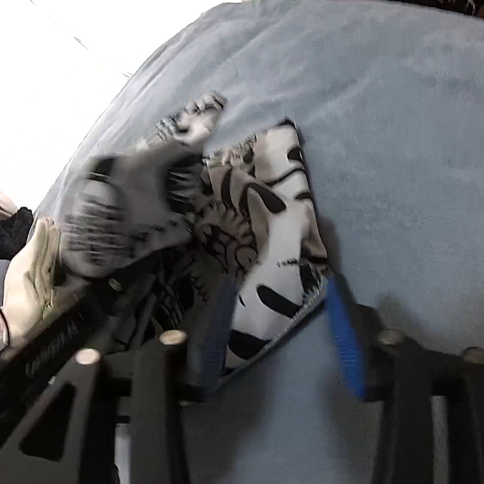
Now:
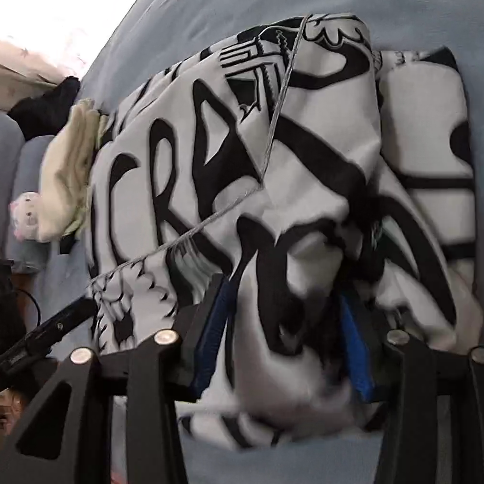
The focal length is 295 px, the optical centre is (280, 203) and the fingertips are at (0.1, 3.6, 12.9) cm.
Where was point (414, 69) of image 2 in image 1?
[270, 132]
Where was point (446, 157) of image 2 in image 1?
[288, 167]
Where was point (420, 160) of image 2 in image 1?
[273, 172]
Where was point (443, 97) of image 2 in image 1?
[284, 138]
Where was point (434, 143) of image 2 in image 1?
[279, 161]
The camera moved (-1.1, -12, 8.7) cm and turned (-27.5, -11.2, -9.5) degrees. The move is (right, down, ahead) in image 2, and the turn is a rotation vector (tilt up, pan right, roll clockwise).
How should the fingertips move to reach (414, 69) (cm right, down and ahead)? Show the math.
Match in image 1: (270, 132)
Lens distortion: too large to triangulate
Depth: about 14.2 cm
Right of the camera: about 7.6 cm
Down from the camera: about -7.6 cm
From the fingertips = (right, down, depth) - fingertips = (7.6, -7.6, 14.2) - (0.1, 3.6, 12.9) = (7.5, -11.2, 1.3) cm
Between the fingers? no
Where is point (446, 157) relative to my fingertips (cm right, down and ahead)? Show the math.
Match in image 1: (288, 167)
Lens distortion: large, but it mostly cancels out here
Corrected for the turn = (288, 167) rotated by (27.5, 11.2, 9.5) degrees = (377, 5)
Disparity in y = 5 - 157 = -152 px
Pixels from centre = 5 - 203 = -198 px
Depth = (focal length * move down - pixels from centre * move ahead) / disparity = (295 * (-12) - (-198) * 8.7) / (-152) = (-3540 - (-1722.6)) / (-152) = -1817.4 / (-152) = 12.0 cm
Right of the camera: about 7.7 cm
Down from the camera: about -2.1 cm
From the fingertips = (right, down, depth) - fingertips = (7.7, -2.1, 12.0) - (0.1, 3.6, 12.9) = (7.6, -5.7, -0.9) cm
Between the fingers? no
